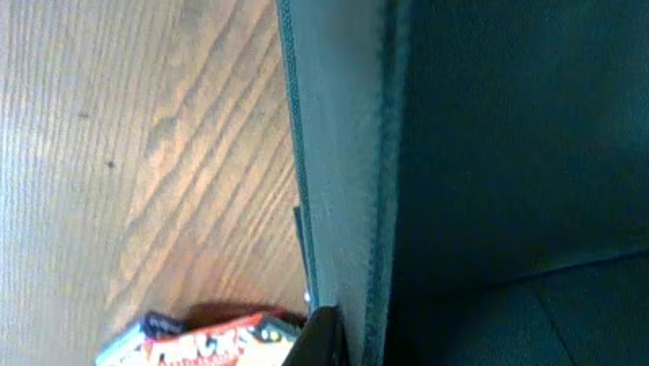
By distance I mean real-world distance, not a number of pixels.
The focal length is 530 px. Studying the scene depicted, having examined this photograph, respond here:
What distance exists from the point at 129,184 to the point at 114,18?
0.389 feet

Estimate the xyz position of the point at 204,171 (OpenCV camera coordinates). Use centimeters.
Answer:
(-7.7, -0.8, 34.5)

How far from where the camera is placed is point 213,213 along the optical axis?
0.375m

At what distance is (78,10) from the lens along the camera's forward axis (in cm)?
26.2

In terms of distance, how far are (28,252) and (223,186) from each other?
0.154 metres

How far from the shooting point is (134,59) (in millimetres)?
284

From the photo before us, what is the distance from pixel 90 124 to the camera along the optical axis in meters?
0.312

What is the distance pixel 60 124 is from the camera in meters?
0.310

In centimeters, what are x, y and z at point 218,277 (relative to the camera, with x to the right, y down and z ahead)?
(-8.2, 7.4, 42.6)

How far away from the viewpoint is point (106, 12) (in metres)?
0.263

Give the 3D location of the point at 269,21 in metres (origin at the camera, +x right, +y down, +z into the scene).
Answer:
(-0.029, -0.084, 0.274)

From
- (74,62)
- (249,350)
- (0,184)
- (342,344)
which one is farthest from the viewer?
(249,350)

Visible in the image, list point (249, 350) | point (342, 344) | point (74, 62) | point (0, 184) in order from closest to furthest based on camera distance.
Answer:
1. point (342, 344)
2. point (74, 62)
3. point (0, 184)
4. point (249, 350)

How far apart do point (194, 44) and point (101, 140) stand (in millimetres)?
90

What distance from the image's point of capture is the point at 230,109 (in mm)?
313

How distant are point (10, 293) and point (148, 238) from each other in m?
0.126

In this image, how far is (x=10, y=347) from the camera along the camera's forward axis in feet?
1.548

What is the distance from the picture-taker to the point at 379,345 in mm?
72

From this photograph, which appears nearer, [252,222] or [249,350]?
[252,222]

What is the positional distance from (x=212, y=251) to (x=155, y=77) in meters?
0.156

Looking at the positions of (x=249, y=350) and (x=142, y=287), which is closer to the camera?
(x=142, y=287)

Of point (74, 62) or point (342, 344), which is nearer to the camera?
point (342, 344)

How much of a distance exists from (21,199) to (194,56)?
0.527 ft
